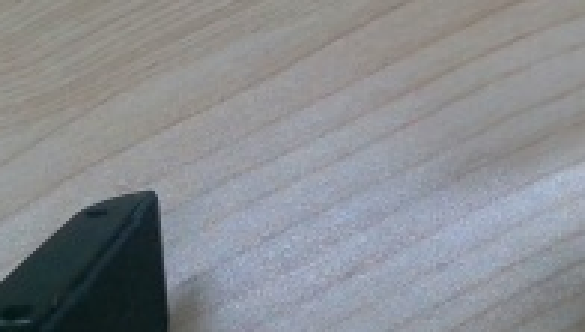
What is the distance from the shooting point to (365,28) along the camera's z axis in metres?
0.137

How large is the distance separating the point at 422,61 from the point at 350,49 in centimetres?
1.5

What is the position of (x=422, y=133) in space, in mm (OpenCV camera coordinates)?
(25, -6, 123)

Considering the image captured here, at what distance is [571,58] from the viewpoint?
0.130 m

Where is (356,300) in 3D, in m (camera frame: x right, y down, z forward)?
(0.011, 0.022, 0.107)

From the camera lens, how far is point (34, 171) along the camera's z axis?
12.3 centimetres

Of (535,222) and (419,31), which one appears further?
(419,31)

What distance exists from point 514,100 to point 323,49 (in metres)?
0.040

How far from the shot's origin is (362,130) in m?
0.124

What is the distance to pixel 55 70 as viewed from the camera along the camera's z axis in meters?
0.135

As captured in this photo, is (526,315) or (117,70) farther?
(117,70)

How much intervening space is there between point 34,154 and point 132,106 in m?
0.020

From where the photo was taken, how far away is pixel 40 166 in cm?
12.4

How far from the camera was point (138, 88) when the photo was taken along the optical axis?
13.2 cm

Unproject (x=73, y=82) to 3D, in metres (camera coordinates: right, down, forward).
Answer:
(-0.044, -0.017, 0.133)

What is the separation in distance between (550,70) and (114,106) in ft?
0.285

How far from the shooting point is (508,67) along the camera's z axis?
0.129 m

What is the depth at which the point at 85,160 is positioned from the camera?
0.406 ft

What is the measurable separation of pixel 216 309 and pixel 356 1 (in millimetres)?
73

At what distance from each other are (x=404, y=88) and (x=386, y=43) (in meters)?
0.012
